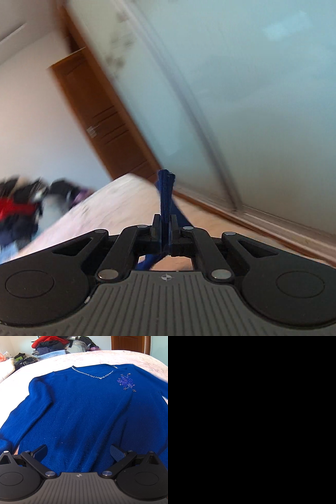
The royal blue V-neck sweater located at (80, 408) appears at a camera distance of 0.224 m.
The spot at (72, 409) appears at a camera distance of 0.225 m.
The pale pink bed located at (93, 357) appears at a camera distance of 0.493 m.
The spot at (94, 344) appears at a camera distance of 1.641 m.
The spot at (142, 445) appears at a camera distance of 0.150 m.
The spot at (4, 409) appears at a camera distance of 0.275 m.
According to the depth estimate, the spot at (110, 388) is 0.261 m from the camera.
